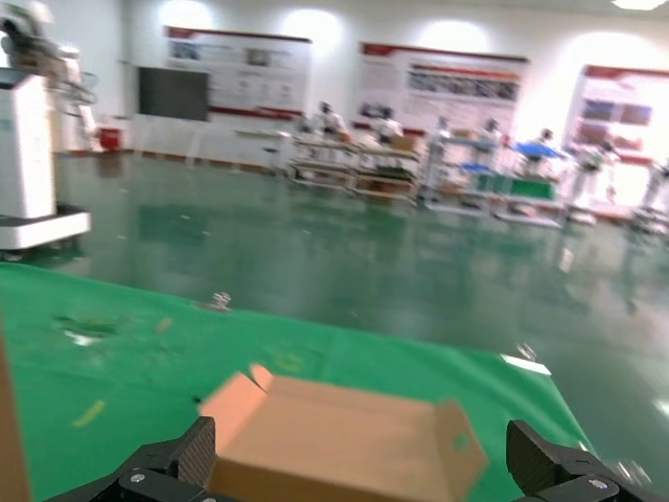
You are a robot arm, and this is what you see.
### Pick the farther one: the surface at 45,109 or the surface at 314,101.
the surface at 314,101

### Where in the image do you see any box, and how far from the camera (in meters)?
344,440, 0.5 m

